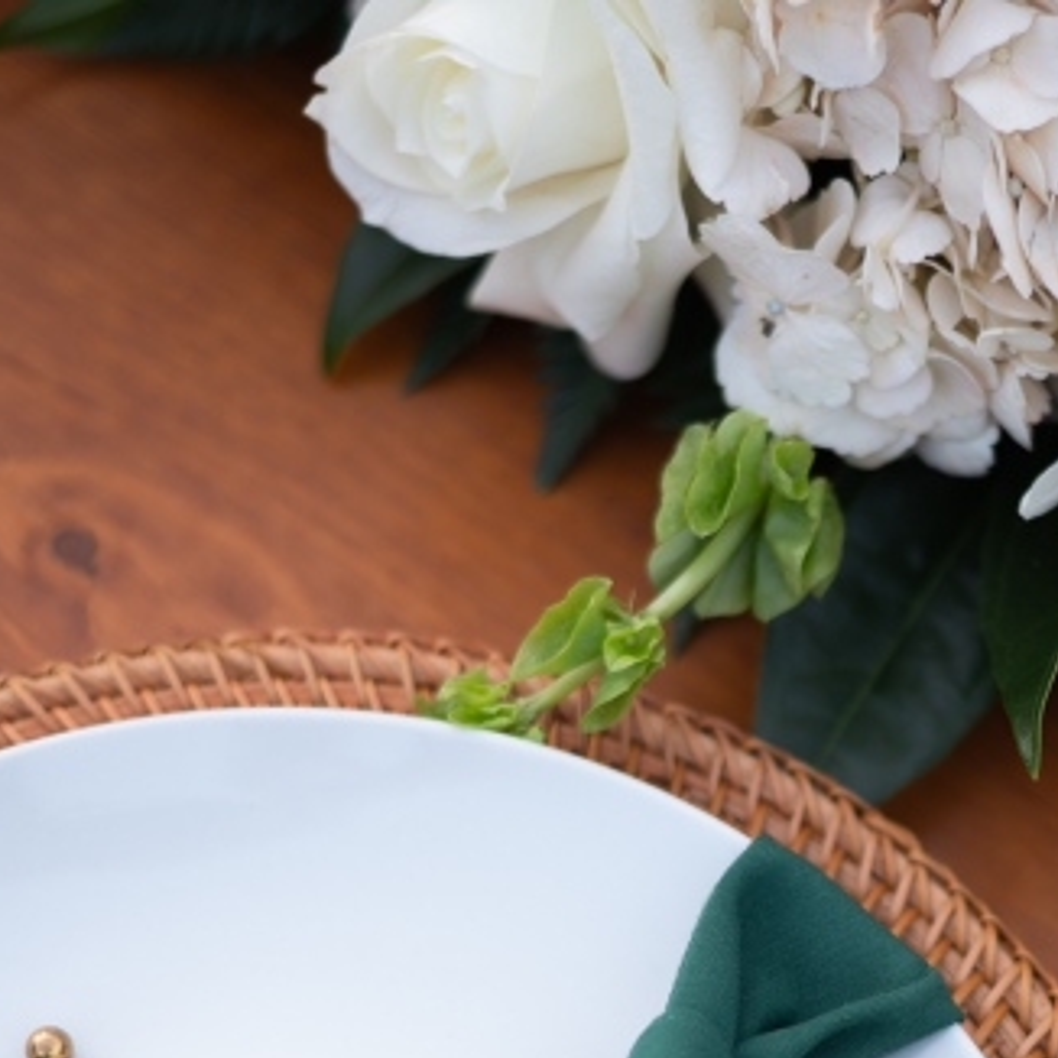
Estimate the camera's range to the greenery sprig located at column 696, row 566. Report lengths in cm. A rough figure will do. Tell me briefly.
Somewhere near 60 cm.
depth of the spot at column 559, row 530
Report lengths in cm. A rough figure will do. Tell me briefly.
Roughly 68 cm from the viewpoint.
From this vantage point, how far off is the spot at column 459, row 566, in cm? A rough figure will do. Tell me briefly.
It's about 67 cm away.
Given the spot at column 43, row 381 and the spot at column 981, row 232, return the one farther from the camera. Tell me briefly.
The spot at column 43, row 381 is more distant.
If you measured straight from the spot at column 559, row 530 to the greenery sprig located at column 696, row 566 with a ruler, what would you get, in cm? A rough figure will do. Tell me briefly.
I'd say 8 cm.
Distance from the spot at column 981, row 232 to the spot at column 43, row 381, in cm? A rough figure will do. Tell me briefly.
Around 22 cm.
